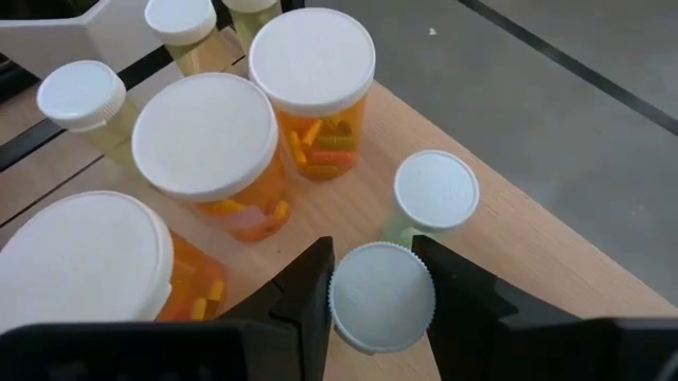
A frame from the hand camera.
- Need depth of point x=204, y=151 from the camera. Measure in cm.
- 10.5 cm
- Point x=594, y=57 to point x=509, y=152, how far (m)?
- 0.667 m
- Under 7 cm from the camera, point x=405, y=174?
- No
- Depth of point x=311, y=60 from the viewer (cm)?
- 12.0 cm
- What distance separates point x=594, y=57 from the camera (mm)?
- 1481 mm
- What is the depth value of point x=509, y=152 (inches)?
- 51.0 in
